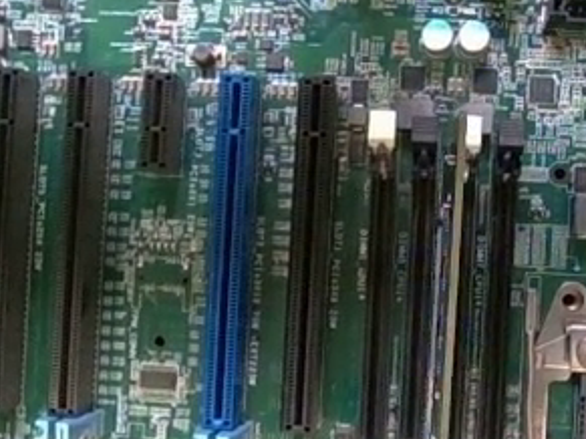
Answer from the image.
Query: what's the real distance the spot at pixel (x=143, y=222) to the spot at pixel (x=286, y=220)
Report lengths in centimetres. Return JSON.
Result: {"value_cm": 3.9}
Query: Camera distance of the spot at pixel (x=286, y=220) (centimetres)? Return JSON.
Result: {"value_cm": 21.0}
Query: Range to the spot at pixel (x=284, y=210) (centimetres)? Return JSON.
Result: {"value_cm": 21.0}
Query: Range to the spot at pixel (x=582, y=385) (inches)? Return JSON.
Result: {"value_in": 7.5}
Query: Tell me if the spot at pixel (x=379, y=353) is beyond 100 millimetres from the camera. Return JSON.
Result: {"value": true}
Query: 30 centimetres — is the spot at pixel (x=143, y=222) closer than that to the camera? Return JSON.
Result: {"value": true}
